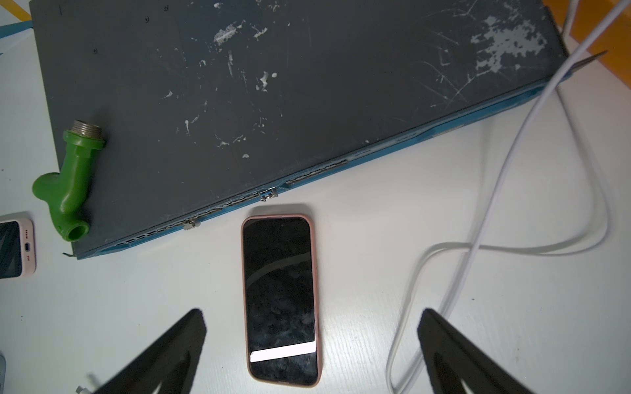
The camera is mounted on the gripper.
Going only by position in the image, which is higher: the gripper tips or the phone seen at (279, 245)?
The phone seen at (279, 245)

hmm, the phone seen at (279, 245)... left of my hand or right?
Left

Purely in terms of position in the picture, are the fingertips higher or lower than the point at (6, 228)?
Lower

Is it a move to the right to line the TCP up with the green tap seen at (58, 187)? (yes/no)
No

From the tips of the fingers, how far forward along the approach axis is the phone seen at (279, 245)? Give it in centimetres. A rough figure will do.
11 cm

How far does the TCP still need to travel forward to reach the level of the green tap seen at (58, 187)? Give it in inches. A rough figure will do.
5 in

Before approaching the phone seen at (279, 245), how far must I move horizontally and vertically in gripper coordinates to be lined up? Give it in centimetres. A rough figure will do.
3 cm left and 5 cm down

